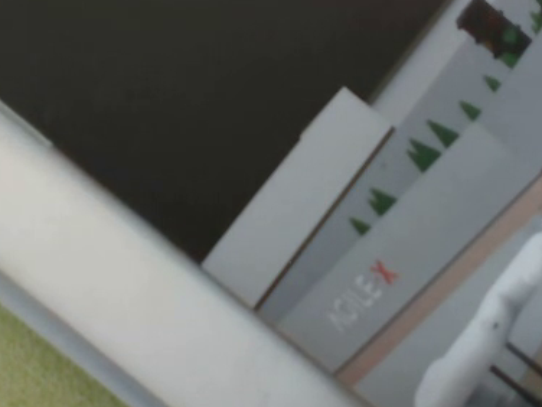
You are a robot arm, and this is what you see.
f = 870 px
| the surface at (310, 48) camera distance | 0.15 meters |
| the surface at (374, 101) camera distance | 0.15 meters |
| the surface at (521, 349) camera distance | 0.14 meters |
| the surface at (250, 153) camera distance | 0.14 meters |
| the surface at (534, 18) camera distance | 0.15 meters |
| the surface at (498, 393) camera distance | 0.14 meters |
